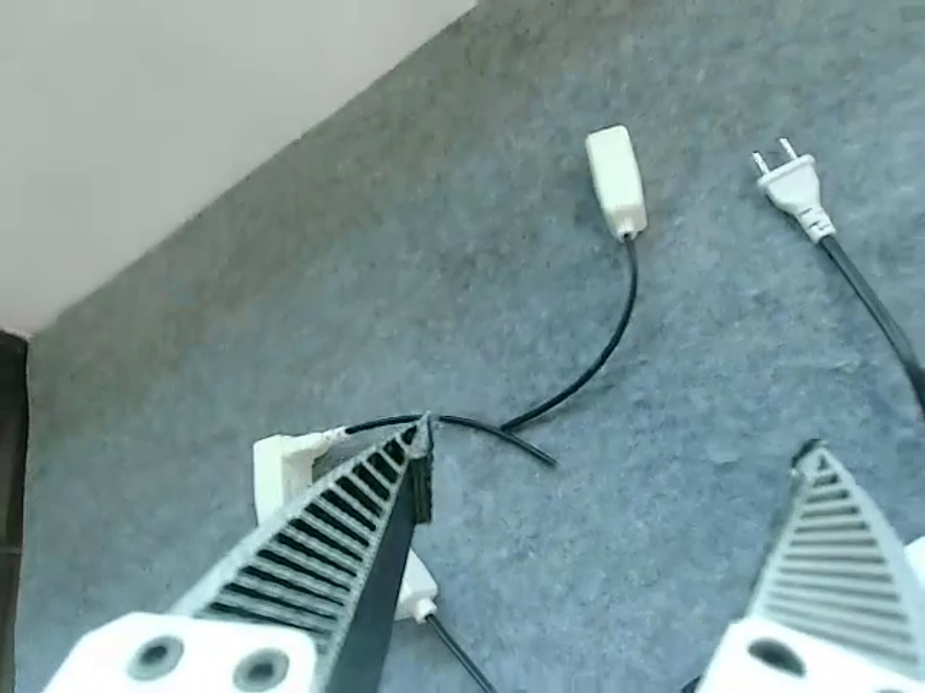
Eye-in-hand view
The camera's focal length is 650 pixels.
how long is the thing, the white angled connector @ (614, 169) approx. 2.3 in
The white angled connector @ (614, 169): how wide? approx. 0.8 in
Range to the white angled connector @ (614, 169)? approx. 12.5 in
